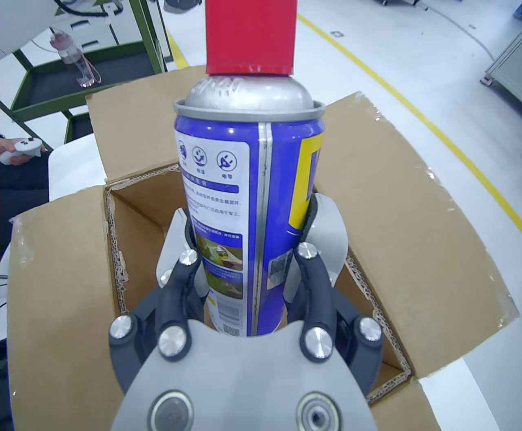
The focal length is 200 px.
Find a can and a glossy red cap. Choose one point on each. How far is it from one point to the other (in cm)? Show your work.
Can: at (249, 136), depth ≈ 6.4 cm
Glossy red cap: at (251, 36), depth ≈ 6.1 cm
Difference in the image plane ≈ 3.3 cm
Depth difference = 6.4 - 6.1 = 0.3 cm
Distance = sqrt(difference in the image plane^2 + depth difference^2) = sqrt(3.3^2 + 0.3^2) = 3.3 cm
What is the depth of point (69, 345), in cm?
15.9
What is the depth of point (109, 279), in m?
0.183
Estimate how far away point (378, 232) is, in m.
0.195
